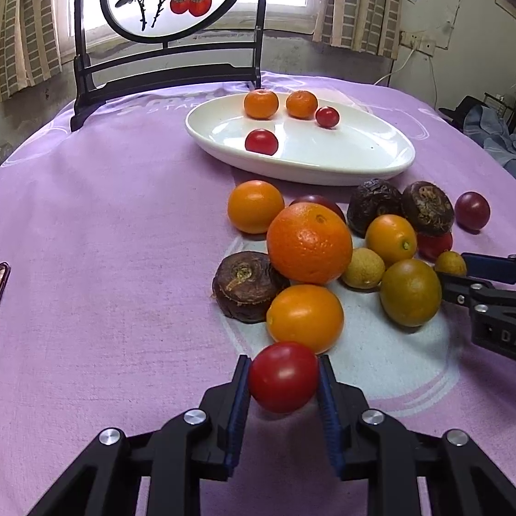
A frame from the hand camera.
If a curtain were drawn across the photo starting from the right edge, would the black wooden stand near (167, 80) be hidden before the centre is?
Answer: no
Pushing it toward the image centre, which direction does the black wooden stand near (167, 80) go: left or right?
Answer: right
